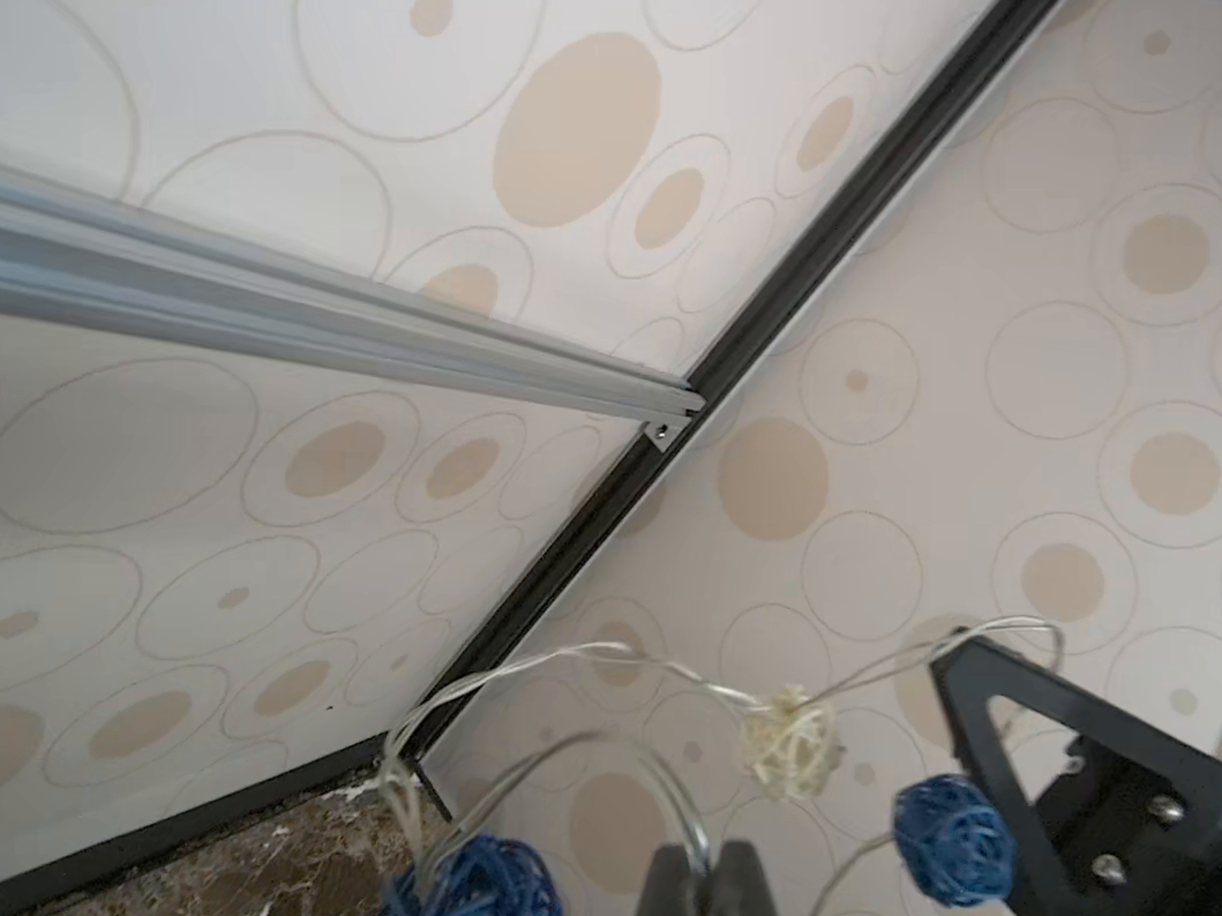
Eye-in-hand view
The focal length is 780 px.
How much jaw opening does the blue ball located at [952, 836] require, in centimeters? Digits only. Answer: 2.6
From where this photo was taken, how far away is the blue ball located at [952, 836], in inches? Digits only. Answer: 7.4
